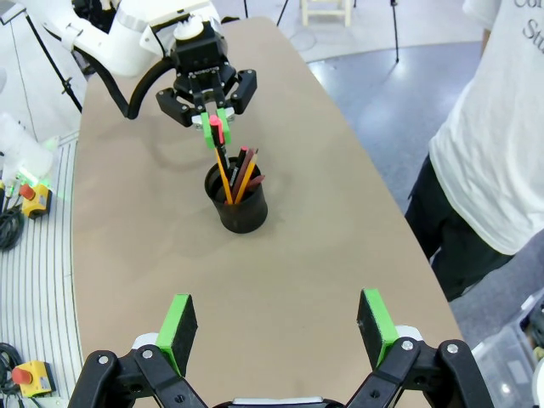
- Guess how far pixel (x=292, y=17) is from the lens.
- Looks like 256.0 cm.
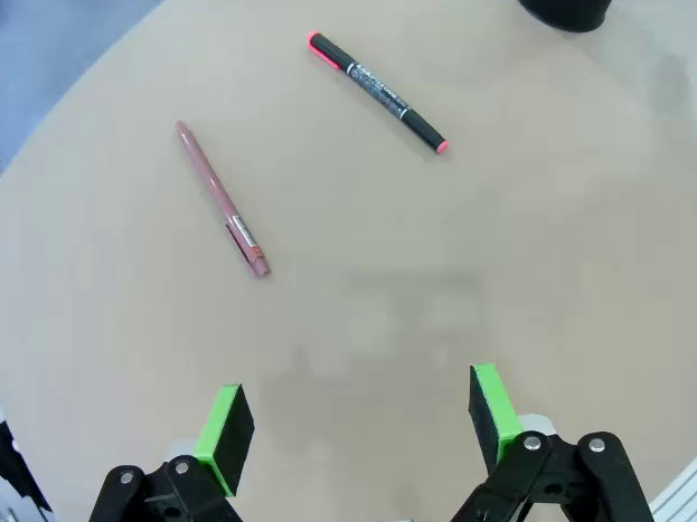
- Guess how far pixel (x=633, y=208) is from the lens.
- Looks like 22.8 cm.
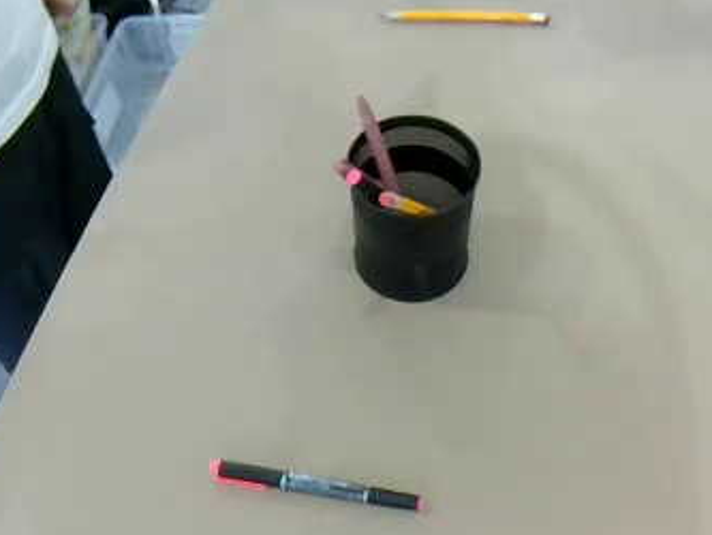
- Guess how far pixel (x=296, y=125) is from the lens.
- Looks like 63.9 cm.
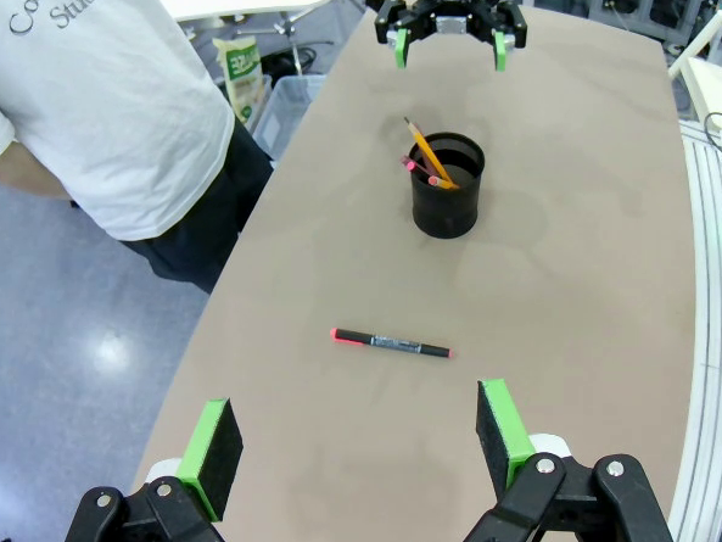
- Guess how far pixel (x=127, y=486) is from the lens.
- Looks like 136.4 cm.
